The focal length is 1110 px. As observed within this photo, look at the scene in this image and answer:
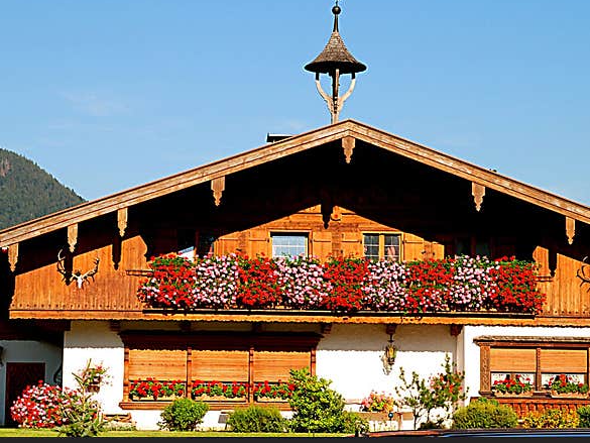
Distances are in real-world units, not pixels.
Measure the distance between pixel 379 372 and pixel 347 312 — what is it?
5.85 ft

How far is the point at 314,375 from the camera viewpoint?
24541mm

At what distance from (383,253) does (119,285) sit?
5.87 meters

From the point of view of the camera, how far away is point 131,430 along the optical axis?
23.5m

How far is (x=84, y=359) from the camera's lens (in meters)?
24.4

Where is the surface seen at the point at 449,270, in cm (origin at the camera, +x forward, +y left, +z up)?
(2413, -335, -107)

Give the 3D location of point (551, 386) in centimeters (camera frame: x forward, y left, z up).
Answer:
(2435, -562, -363)

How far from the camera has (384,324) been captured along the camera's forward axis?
24.6 meters

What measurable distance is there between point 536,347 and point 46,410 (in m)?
10.7

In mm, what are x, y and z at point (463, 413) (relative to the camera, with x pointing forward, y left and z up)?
(23187, -3516, -4000)

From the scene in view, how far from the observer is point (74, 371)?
956 inches

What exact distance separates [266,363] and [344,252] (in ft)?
9.92

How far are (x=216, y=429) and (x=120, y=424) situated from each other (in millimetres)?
2063

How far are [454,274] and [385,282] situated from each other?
5.03 feet

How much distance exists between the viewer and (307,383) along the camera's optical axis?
23885mm

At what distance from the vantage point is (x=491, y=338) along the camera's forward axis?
2431 cm

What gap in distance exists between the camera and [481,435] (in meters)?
10.6

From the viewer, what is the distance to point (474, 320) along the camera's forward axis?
79.2ft
